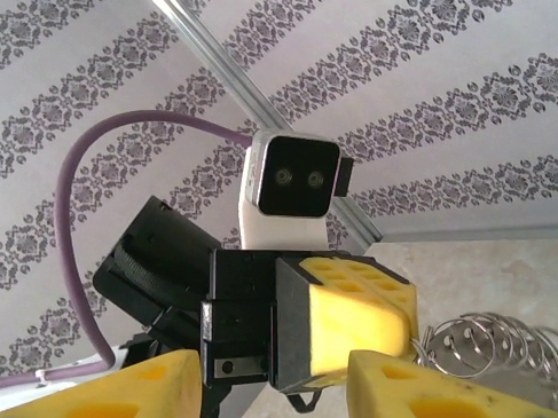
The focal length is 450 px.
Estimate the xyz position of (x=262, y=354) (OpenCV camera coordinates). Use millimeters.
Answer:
(-8, 73, 228)

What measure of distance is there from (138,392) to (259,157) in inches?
6.39

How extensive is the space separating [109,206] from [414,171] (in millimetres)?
534

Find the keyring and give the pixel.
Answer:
[501,348]

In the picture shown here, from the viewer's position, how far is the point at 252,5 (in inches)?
28.79

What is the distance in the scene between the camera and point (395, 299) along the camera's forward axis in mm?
175

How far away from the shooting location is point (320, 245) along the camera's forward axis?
0.258 metres

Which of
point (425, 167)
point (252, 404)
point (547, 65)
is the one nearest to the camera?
point (547, 65)

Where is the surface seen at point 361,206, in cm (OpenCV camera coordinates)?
(17.7, -0.5, 97.4)

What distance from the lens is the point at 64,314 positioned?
2.439ft

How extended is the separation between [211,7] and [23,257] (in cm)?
53.6

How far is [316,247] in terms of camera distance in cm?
25.6

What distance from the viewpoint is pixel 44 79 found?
2.471 ft

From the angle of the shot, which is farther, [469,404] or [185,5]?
[185,5]

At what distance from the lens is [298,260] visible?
0.207 m

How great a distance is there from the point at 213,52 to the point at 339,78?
285mm

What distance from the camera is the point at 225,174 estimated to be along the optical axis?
88.8cm

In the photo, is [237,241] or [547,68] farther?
[237,241]
